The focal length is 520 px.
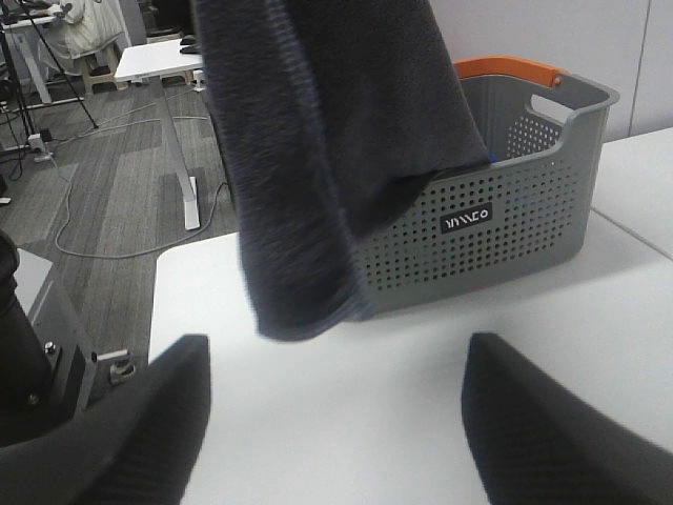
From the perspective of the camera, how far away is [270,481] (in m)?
0.419

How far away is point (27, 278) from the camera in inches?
48.35

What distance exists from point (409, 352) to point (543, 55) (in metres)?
0.552

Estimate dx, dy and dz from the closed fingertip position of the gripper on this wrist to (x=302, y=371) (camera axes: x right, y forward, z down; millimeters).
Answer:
(-34, 398, 106)

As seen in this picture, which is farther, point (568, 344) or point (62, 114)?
point (62, 114)

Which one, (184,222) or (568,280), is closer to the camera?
(568,280)

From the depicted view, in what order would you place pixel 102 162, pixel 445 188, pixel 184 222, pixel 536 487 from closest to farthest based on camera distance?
pixel 536 487
pixel 445 188
pixel 184 222
pixel 102 162

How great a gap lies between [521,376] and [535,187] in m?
0.484

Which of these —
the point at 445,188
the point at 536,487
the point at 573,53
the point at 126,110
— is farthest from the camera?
the point at 126,110

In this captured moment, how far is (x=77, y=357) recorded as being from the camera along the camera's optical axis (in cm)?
54.1

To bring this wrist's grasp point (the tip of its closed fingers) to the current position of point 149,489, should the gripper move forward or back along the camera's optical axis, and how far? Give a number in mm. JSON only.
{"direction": "back", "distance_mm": 34}

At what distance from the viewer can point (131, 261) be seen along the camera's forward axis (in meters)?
2.007

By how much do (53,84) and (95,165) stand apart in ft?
3.636

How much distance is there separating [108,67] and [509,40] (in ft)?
10.744

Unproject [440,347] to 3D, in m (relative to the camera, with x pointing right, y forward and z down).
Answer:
(0.103, 0.525, 0.115)

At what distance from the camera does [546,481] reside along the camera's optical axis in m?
0.082

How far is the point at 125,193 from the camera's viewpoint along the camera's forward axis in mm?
2531

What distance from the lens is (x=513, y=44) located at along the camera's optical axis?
0.804 meters

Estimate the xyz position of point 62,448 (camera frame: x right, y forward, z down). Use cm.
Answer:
(-3.7, 7.3, 3.0)

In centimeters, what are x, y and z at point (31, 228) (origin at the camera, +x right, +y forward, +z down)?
(-133.8, 232.6, -1.6)

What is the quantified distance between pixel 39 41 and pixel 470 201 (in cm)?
345.1

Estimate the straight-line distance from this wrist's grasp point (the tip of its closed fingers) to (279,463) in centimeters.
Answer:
35.3

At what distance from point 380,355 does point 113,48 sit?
3.478 metres

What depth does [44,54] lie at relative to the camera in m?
3.235

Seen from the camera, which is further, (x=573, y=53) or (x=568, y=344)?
(x=573, y=53)

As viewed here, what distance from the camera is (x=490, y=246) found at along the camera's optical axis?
0.563 metres

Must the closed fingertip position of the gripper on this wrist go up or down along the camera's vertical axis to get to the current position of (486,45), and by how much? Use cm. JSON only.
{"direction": "up", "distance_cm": 31.3}
